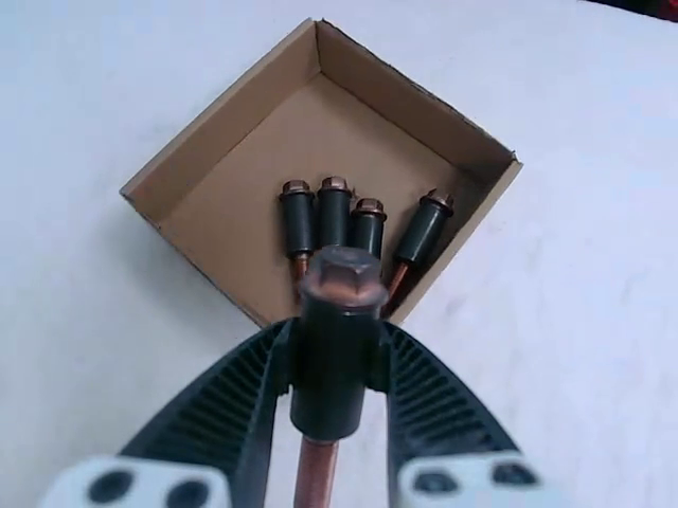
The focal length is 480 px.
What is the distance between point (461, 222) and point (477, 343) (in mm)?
71

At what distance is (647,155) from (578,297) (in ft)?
0.36

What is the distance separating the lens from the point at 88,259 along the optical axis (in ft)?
0.92

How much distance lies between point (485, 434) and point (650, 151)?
0.967ft

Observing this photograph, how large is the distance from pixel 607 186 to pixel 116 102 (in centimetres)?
32.0

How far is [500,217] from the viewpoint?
0.957 feet

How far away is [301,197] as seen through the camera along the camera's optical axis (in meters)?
0.27

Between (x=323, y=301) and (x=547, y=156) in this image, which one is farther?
(x=547, y=156)

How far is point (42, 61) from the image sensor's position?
32.6 cm

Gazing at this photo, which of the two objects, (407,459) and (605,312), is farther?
(605,312)

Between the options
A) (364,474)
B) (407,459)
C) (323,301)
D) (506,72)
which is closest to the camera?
(407,459)

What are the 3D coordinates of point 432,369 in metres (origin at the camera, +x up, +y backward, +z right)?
(-0.026, -0.107, 0.019)

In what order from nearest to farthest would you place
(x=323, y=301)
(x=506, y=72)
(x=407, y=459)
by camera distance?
1. (x=407, y=459)
2. (x=323, y=301)
3. (x=506, y=72)

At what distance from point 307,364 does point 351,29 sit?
0.29 metres

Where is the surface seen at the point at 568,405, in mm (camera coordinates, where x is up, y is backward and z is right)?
(-81, -258, 118)

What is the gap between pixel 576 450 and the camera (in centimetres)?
25.1

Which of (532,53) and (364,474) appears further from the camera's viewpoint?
(532,53)

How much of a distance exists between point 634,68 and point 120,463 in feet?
1.24

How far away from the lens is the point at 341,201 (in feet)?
0.90

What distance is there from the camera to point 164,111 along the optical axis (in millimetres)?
314

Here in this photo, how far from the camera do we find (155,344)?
0.869ft

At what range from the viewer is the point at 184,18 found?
1.115 feet

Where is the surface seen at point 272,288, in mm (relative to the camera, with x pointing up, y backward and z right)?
(-19, -273, -43)
